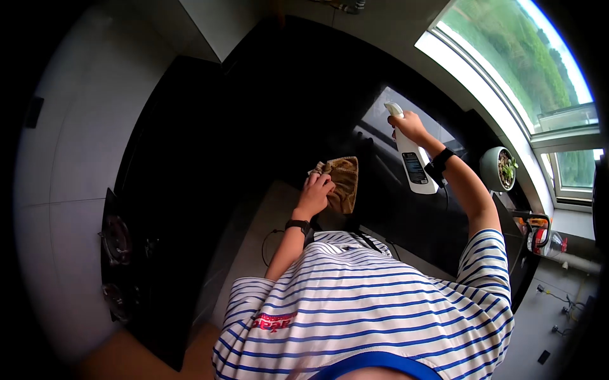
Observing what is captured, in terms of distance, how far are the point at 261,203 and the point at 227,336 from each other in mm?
1069

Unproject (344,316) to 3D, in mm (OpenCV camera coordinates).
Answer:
(38, 128, 193)

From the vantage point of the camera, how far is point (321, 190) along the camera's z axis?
549 millimetres

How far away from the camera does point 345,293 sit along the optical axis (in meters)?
0.228

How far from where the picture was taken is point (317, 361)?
14.5 cm

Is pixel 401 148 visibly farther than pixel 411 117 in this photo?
Yes

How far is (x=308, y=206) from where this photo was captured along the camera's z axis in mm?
534

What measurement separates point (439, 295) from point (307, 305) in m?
0.176

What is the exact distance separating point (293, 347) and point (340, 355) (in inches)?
1.97

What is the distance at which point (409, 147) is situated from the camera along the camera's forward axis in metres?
0.431

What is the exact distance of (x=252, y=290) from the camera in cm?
29.4

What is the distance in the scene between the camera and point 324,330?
17.8cm

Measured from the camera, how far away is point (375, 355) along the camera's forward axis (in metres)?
0.137

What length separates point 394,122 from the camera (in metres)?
0.413

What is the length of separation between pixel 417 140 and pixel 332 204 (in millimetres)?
314

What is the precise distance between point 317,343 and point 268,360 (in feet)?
0.181

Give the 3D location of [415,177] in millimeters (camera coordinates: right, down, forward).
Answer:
(289, -71, 480)

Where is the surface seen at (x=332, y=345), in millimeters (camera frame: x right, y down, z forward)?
(22, 143, 159)

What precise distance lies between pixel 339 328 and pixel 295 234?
31.5 cm
